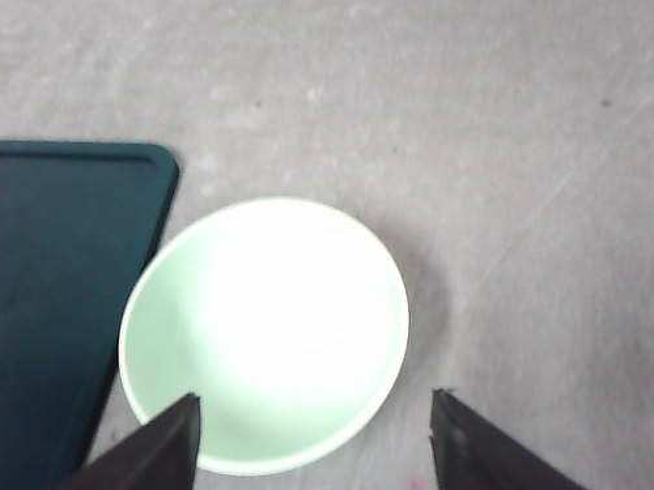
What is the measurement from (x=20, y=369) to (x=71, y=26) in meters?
0.304

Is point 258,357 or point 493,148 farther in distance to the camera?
point 493,148

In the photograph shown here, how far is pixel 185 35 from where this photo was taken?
472 mm

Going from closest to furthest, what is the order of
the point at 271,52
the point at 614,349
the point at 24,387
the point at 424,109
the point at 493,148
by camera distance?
1. the point at 614,349
2. the point at 24,387
3. the point at 493,148
4. the point at 424,109
5. the point at 271,52

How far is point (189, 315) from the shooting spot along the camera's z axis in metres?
0.328

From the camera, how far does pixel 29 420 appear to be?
0.317 meters

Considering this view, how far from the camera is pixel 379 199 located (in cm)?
36.6

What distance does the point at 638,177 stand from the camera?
0.349 meters

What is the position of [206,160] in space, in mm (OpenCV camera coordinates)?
(-82, -58, 402)

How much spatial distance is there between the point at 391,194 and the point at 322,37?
0.507 feet

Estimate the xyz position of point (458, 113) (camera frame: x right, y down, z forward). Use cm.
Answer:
(8.6, -8.6, 39.3)

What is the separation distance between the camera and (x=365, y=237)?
0.289 metres

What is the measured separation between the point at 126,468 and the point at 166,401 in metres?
0.206

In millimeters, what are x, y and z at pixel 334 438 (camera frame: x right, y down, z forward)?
(3, 80, 243)

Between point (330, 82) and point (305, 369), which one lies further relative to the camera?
point (330, 82)

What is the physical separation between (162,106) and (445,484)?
383 millimetres

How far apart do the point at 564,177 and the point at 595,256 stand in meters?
0.055

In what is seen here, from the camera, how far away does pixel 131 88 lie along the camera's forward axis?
44.9cm

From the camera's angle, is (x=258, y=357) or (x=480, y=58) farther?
(x=480, y=58)

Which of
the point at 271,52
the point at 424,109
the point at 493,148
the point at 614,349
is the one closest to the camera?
the point at 614,349

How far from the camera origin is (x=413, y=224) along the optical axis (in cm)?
35.4

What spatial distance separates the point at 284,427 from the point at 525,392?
0.121m

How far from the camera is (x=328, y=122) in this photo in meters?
0.405
